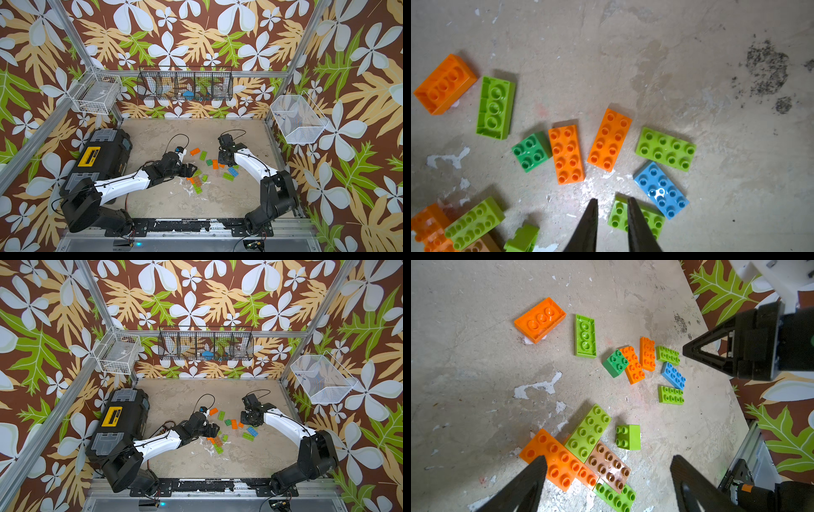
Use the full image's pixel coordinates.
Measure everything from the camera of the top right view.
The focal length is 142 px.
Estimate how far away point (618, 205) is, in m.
0.171
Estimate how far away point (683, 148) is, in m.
0.162
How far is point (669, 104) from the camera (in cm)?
16.8
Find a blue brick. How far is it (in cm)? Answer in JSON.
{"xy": [661, 190], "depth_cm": 16.8}
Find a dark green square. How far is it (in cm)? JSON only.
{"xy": [531, 153], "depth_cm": 15.8}
